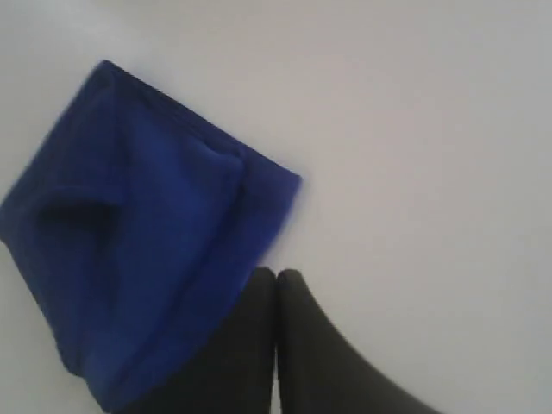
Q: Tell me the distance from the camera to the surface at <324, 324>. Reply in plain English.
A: Seen from the camera, the surface at <324, 324> lies at a depth of 8.7 centimeters.
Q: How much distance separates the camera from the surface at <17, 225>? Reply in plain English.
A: The z-distance from the camera to the surface at <17, 225> is 31.3 centimeters.
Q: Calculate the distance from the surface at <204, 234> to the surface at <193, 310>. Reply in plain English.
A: The estimated distance from the surface at <193, 310> to the surface at <204, 234> is 4.7 centimeters.
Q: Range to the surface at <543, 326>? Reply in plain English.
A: The z-distance from the camera to the surface at <543, 326> is 21.0 centimeters.
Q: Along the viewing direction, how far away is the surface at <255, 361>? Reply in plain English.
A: Measured from the camera, the surface at <255, 361> is 7.3 centimeters away.
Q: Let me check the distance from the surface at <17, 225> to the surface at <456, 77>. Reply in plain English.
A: Measured point to point, the surface at <17, 225> and the surface at <456, 77> are 31.3 centimeters apart.
